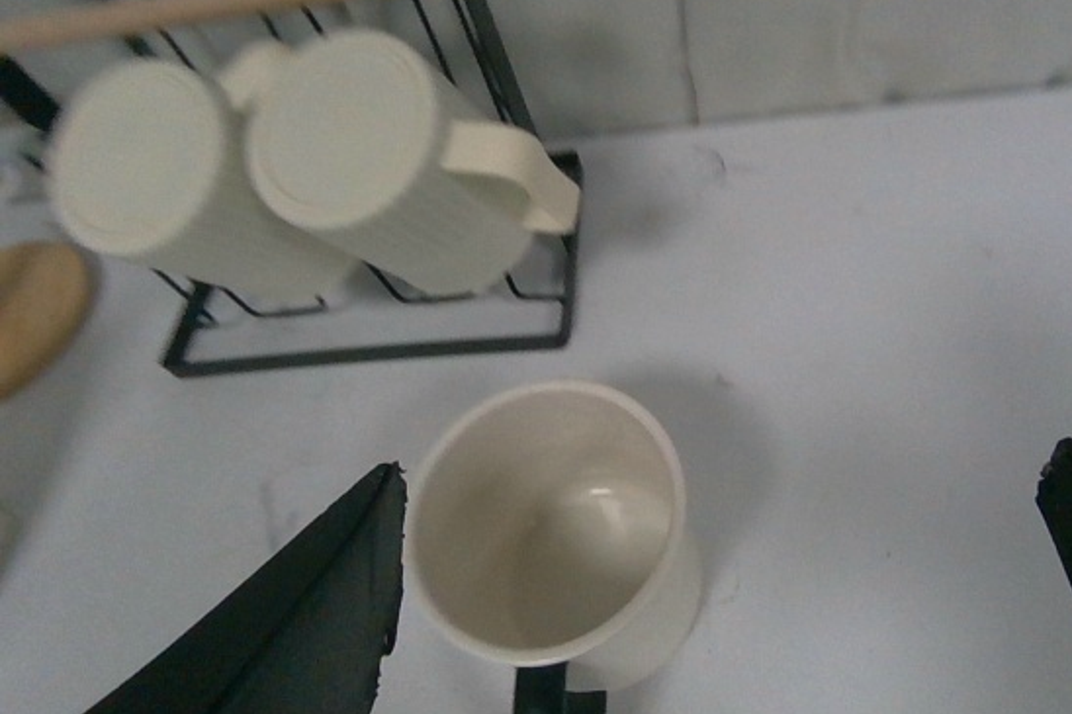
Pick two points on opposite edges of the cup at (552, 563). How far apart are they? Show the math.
True size ≈ 9.8 cm
Endpoints: (519, 390), (576, 688)
Size in pixels = √((576 - 519)² + (688 - 390)²) = 303 px
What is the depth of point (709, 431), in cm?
34.8
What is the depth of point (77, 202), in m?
0.279
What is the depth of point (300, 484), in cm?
36.9
